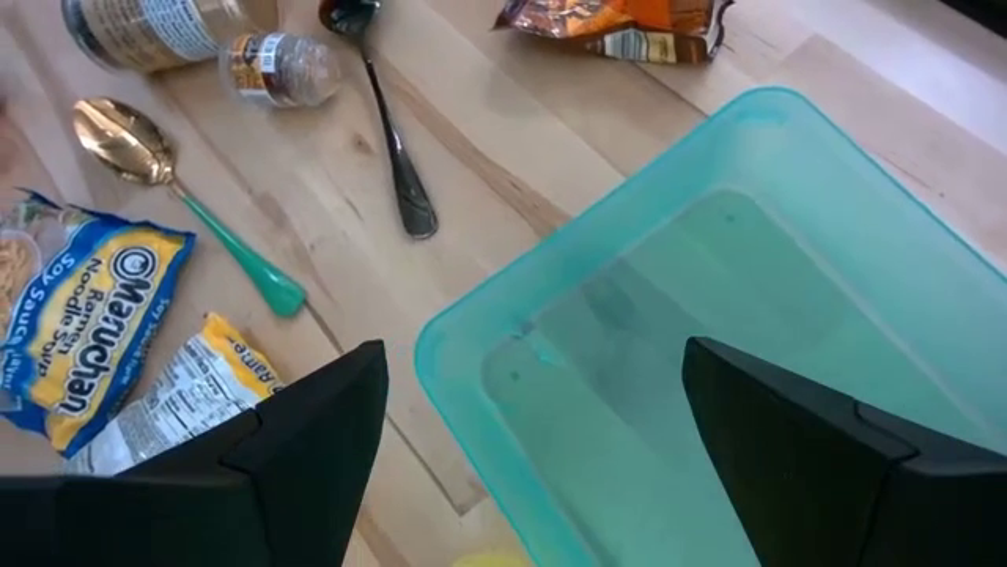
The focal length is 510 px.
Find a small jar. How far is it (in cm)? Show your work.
Pixel: (277, 65)
Edges: (221, 70), (339, 70)
Size in the image = 339 − 221 = 118 px
Actual size ≈ 6.7 cm
Distance from the camera = focal length × actual size / size in the image = 510 × 6.7 / 118 = 29.0 cm
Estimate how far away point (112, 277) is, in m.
0.278
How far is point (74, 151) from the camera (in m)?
0.348
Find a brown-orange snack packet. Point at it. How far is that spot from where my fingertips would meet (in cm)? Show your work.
Where the fingertips would meet: pixel (551, 367), depth ≈ 10.9 cm
Brown-orange snack packet: pixel (638, 30), depth ≈ 27.2 cm
Forward = object depth − fingertip depth = 27.2 − 10.9 = 16.3 cm
Right of the fingertips ≈ 6.3 cm
Down from the fingertips ≈ -15.2 cm
Distance = √(forward² + right² + down²) = √(16.3² + 6.3² + (-15.2)²) = 23.2 cm
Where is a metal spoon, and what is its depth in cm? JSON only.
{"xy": [120, 136], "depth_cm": 31.2}
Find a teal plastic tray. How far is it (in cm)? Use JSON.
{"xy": [760, 246], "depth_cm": 25.0}
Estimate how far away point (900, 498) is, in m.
0.058
